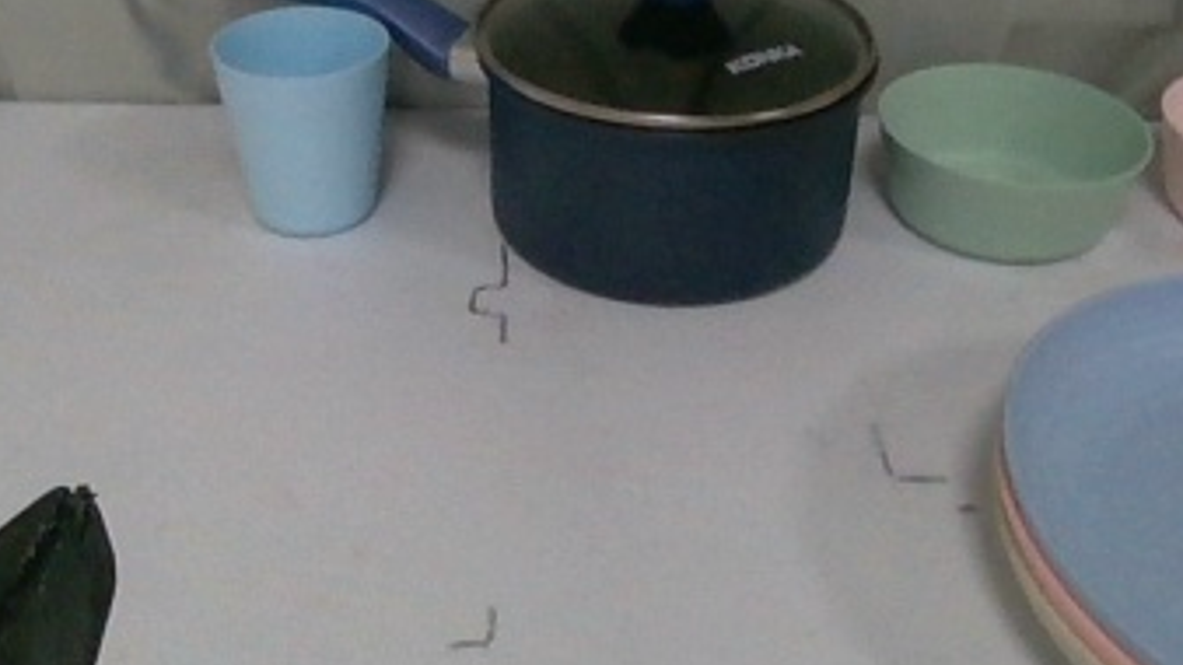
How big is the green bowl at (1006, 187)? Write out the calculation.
Actual size ≈ 10.9 cm
Opposite edges: (887, 162), (1146, 162)
Size in pixels = 1146 − 887 = 259 px
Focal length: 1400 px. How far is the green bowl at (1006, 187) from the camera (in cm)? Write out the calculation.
Depth = focal length × actual size / size in pixels = 1400 × 10.9 / 259 = 58.9 cm
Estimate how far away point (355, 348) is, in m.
0.555
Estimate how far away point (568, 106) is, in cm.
53.9
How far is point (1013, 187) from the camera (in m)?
0.578
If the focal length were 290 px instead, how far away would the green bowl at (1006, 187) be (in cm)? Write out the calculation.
Depth = focal length × actual size / size in pixels = 290 × 10.9 / 259 = 12.2 cm
